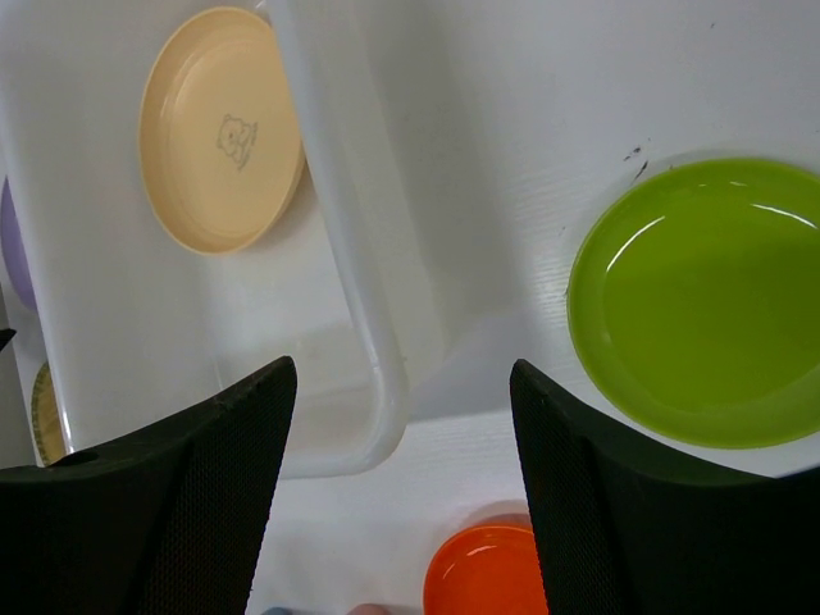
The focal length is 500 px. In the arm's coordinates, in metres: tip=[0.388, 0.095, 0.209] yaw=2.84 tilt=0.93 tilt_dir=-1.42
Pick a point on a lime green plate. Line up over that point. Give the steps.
Lime green plate: pixel (693, 308)
Spot straight below the gripper: (564, 320)
Gap right in the image ≈ 0.068 m
Gap up in the image ≈ 0.010 m
Image right, in the arm's axes = (cos(yaw), sin(yaw)) = (cos(2.84), sin(2.84)) = (-0.955, 0.297)
Image up, in the arm's axes = (-sin(yaw), cos(yaw)) = (-0.297, -0.955)
Move = gap right · image right + gap up · image up = 0.068 · (-0.955, 0.297) + 0.010 · (-0.297, -0.955) = (-0.068, 0.011) m
Target = tip + move = (0.388, 0.095) + (-0.068, 0.011) = (0.320, 0.106) m
Length of the move = √((-0.068)² + 0.011²) = 0.069 m
Lined up to begin with (within 0.02 m)? 0.069 ≥ 0.02, so no
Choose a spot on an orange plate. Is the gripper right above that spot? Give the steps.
Orange plate: pixel (484, 570)
Spot straight below the gripper: (564, 320)
Gap right in the image ≈ -0.054 m
Gap up in the image ≈ -0.179 m
Image right, in the arm's axes = (cos(yaw), sin(yaw)) = (cos(2.84), sin(2.84)) = (-0.955, 0.297)
Image up, in the arm's axes = (-sin(yaw), cos(yaw)) = (-0.297, -0.955)
Move = gap right · image right + gap up · image up = -0.054 · (-0.955, 0.297) + (-0.179) · (-0.297, -0.955) = (0.105, 0.155) m
Target = tip + move = (0.388, 0.095) + (0.105, 0.155) = (0.493, 0.250) m
Length of the move = √(0.105² + 0.155²) = 0.187 m
Lined up (within 0.02 m)? 0.187 ≥ 0.02, so no
